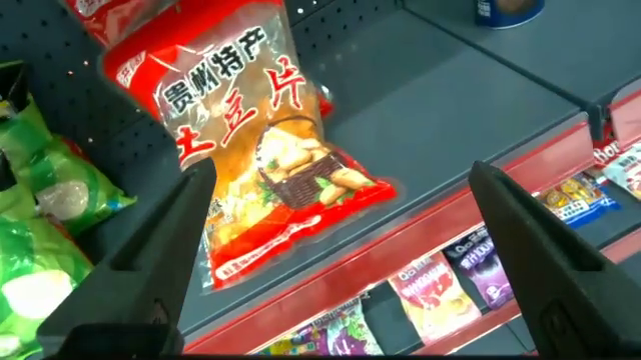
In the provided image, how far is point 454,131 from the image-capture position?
0.29 m

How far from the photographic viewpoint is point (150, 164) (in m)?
0.45

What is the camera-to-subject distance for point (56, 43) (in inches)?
14.18

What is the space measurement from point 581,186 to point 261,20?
2.045ft

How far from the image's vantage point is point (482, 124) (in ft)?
0.94

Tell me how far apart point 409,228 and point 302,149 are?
10.5 centimetres

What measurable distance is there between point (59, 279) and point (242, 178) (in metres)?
0.21

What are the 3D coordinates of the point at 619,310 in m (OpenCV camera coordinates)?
(0.062, 0.026, 0.068)

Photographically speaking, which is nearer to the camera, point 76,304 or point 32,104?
point 76,304

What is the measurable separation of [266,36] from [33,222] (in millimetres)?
286

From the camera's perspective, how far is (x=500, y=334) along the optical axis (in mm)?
865

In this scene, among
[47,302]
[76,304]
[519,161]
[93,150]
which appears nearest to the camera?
[76,304]

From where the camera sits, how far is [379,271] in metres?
0.27

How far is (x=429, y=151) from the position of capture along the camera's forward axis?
29.0 centimetres

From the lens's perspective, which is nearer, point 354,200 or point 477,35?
point 354,200

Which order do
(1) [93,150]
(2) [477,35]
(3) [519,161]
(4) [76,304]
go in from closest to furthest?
(4) [76,304] < (3) [519,161] < (2) [477,35] < (1) [93,150]

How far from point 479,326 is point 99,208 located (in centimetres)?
61.3

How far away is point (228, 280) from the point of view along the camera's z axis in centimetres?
28.2

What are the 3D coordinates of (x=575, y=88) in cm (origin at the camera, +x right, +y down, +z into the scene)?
(20.9, -8.0, 26.8)

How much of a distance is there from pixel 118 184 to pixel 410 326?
20.96 inches

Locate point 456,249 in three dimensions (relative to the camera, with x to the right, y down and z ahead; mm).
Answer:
(261, 121, 628)

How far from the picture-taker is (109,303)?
68 mm

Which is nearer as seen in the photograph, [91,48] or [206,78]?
[206,78]
